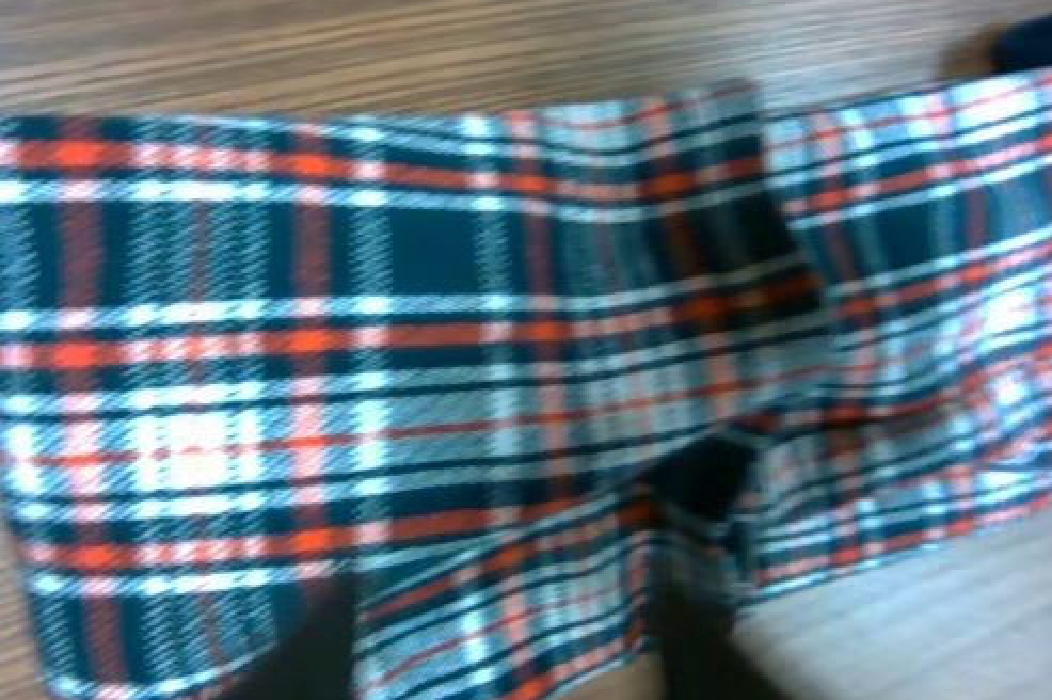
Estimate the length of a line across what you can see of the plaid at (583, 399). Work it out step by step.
Physical size ≈ 17.7 cm
Opposite edges: (567, 106), (599, 673)
Size in the image = √((599 - 567)² + (673 - 106)²) = 568 px
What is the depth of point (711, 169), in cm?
20.5
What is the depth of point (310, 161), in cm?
17.1
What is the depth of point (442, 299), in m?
0.18
